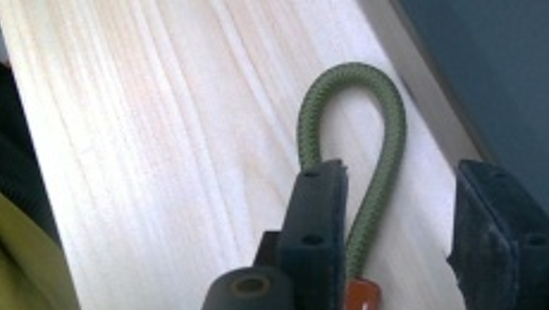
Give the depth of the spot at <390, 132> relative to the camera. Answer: 0.155 m
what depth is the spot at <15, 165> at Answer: 0.294 m
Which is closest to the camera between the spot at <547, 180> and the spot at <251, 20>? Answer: The spot at <547, 180>
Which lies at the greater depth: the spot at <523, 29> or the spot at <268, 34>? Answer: The spot at <268, 34>
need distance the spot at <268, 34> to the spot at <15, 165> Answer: 0.180 m
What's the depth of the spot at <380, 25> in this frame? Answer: 0.168 m
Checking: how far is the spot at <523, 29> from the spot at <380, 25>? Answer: 0.045 m
